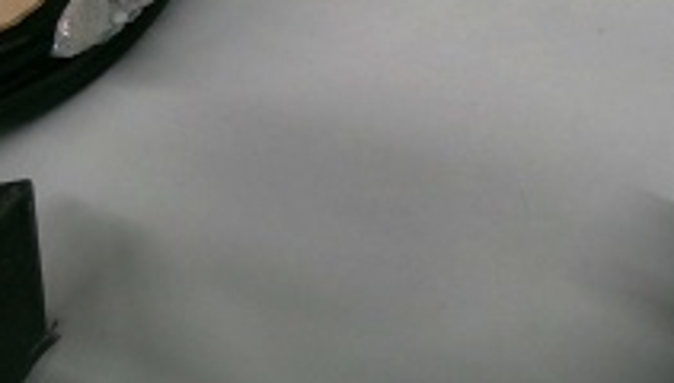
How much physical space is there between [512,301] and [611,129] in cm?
4.1

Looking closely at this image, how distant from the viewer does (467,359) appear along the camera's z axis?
12.3cm

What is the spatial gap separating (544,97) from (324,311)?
6.2 centimetres

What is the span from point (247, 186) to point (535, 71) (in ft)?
0.208

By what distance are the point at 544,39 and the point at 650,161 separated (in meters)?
0.032

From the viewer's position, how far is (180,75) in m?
0.143

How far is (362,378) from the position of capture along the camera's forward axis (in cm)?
12.1

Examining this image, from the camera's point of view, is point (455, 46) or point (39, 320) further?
point (455, 46)

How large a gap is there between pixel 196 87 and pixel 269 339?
0.054 m

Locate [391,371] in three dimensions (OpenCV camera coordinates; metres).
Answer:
(0.009, 0.031, 0.122)

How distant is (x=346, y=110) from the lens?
14.0 cm

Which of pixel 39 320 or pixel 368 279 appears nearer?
pixel 39 320

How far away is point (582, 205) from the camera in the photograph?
0.438 feet

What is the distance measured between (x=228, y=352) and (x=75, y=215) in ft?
0.132

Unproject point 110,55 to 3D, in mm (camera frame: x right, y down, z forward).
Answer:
(-48, -29, 142)

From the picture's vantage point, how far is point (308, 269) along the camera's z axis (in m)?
0.128

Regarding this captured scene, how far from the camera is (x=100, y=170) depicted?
0.134 meters

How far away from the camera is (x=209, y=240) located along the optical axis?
129mm

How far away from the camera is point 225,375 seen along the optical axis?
0.397ft

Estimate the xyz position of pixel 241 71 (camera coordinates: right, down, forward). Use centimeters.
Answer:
(-2.0, -2.5, 14.3)
